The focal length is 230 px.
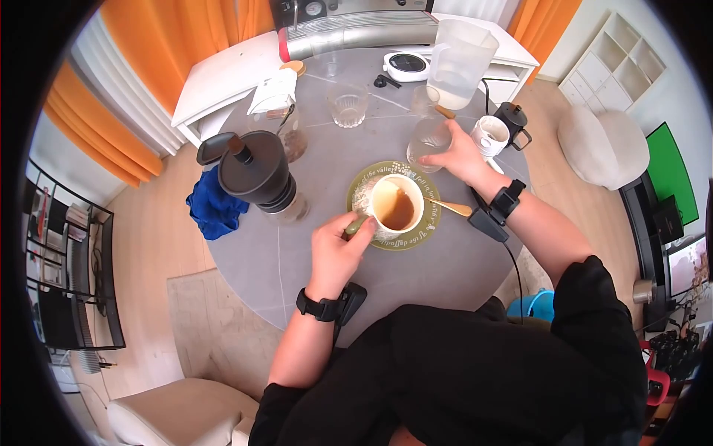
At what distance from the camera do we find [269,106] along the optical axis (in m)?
0.447

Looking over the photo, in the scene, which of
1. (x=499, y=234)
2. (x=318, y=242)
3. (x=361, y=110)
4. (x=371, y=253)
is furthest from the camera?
(x=361, y=110)

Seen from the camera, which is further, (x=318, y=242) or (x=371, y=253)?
(x=371, y=253)

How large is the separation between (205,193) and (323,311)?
303 mm

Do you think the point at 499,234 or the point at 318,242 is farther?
the point at 499,234

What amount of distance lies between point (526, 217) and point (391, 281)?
24.1 cm

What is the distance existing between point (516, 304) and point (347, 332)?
88.3cm

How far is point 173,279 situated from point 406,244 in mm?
1355

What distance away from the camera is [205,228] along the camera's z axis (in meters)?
0.363

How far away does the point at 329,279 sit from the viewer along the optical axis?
0.285 meters

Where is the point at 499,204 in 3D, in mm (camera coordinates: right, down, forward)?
(187, -36, 306)

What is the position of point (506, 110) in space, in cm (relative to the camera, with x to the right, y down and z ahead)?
(28.0, -25.2, 38.2)

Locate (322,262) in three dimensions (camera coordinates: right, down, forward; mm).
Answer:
(-66, 42, 283)

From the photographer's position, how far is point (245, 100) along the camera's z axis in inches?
18.93

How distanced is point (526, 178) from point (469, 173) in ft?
0.800

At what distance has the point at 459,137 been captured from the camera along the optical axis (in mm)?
339

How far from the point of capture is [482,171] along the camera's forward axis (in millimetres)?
317

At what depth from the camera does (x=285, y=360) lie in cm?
29.0

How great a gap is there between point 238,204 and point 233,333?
81.5 cm

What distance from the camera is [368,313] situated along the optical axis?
36.2 cm

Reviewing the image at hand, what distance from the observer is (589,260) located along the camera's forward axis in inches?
8.52

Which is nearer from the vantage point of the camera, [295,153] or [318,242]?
[318,242]

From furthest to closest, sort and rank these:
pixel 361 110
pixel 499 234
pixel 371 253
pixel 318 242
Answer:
pixel 361 110 > pixel 371 253 > pixel 499 234 > pixel 318 242
